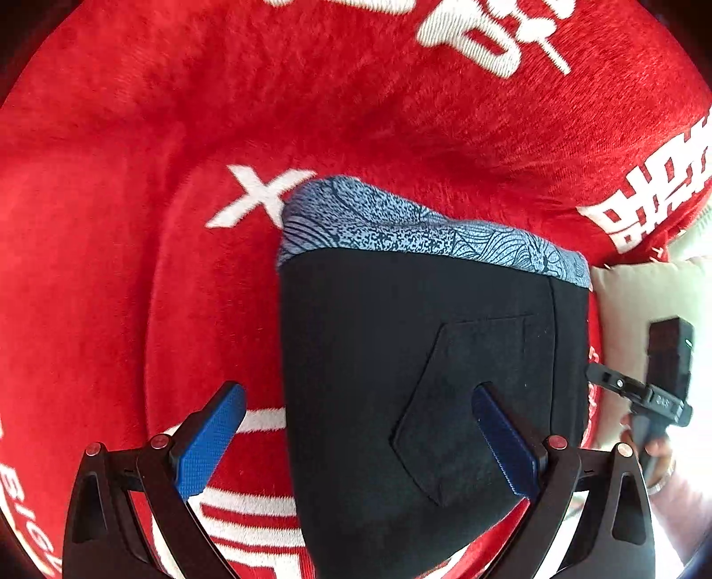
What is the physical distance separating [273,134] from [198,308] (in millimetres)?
121

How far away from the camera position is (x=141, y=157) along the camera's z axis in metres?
0.125

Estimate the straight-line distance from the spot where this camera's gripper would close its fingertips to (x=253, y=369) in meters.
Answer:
0.063

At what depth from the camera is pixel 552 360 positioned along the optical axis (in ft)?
0.553

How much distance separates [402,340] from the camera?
119mm

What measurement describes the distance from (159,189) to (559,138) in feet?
0.933

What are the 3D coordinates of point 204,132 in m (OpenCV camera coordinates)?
(-0.096, -0.107, 0.128)

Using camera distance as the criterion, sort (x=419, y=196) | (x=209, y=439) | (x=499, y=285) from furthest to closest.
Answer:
1. (x=419, y=196)
2. (x=499, y=285)
3. (x=209, y=439)

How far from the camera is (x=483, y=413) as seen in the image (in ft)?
0.324

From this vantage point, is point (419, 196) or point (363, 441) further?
point (419, 196)

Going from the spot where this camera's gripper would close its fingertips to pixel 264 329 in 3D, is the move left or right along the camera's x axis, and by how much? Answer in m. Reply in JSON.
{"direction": "left", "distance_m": 0.054}

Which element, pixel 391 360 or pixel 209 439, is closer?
pixel 209 439

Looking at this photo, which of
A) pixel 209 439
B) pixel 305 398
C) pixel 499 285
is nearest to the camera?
pixel 209 439

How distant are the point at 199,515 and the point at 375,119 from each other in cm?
28.0

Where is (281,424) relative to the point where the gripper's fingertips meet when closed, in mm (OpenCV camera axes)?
(-45, 37, 16)

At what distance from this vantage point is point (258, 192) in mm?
165

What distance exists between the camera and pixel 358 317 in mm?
112

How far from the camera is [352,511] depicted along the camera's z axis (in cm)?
9.7

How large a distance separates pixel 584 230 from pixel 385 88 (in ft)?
1.178

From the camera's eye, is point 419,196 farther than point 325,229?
Yes

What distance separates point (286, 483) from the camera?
13.9 cm

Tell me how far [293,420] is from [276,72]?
162mm

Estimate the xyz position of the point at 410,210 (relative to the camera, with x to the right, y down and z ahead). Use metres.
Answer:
(0.029, -0.051, 0.145)

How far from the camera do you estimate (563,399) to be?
169mm

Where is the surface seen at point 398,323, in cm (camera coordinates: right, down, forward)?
(1.8, 0.9, 11.9)

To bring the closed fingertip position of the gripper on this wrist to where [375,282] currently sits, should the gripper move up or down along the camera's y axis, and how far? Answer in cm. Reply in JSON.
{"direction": "up", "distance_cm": 4.4}

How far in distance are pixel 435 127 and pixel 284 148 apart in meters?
0.102
